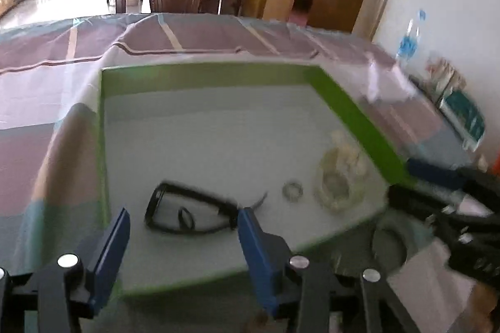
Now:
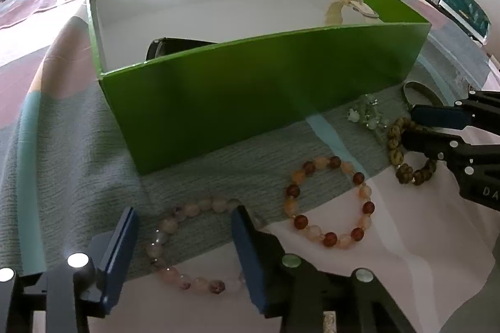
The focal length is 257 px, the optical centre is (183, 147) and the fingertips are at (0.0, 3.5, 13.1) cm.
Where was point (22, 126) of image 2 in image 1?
[30, 239]
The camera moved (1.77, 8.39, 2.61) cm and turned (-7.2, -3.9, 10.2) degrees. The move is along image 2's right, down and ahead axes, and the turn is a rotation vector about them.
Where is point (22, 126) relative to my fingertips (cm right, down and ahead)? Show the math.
Match in image 1: (30, 239)
Lens distortion: too large to triangulate
Estimated depth ~ 15.4 cm
Right of the camera ~ -11.3 cm
Down from the camera ~ -1.4 cm
From the fingertips = (right, down, depth) - fingertips = (-11.3, -1.4, 15.4) - (0.0, 3.5, 13.1) = (-11.3, -4.9, 2.3) cm
Between the fingers? no
